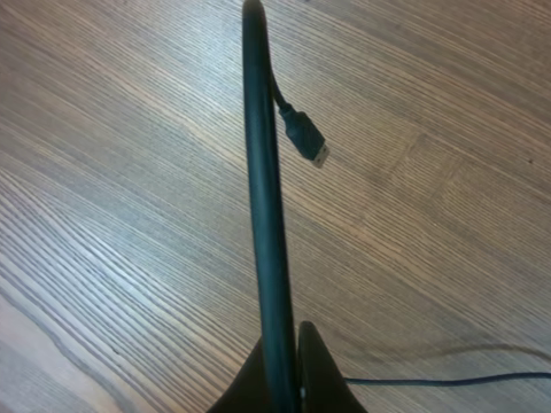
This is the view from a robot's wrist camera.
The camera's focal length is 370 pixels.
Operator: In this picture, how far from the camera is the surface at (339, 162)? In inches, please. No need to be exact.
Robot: 11 in.
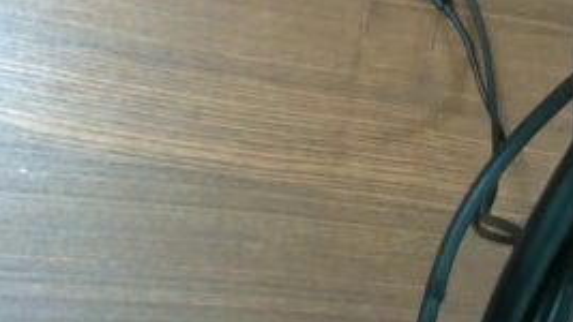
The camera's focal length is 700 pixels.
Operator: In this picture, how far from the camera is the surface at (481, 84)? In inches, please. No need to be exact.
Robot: 15 in.
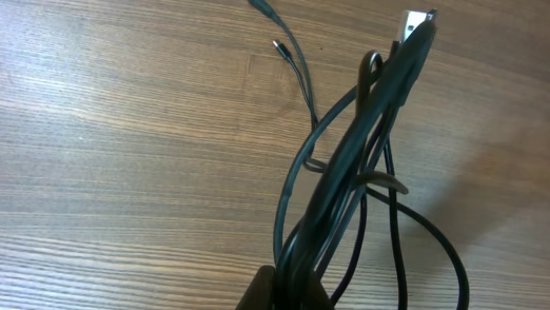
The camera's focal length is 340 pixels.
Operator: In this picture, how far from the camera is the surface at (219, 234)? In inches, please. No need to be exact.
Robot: 15 in.
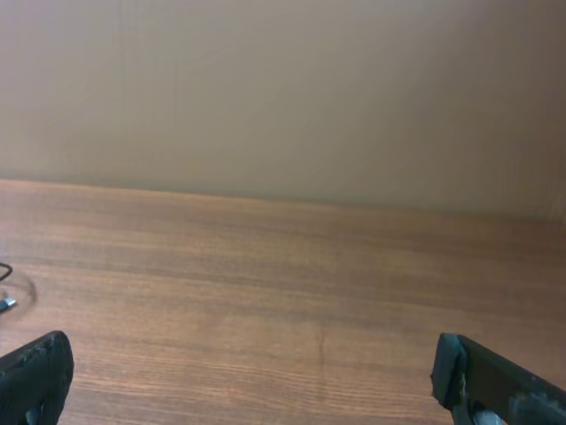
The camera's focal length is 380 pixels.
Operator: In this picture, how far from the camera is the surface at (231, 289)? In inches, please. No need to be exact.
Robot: 16 in.
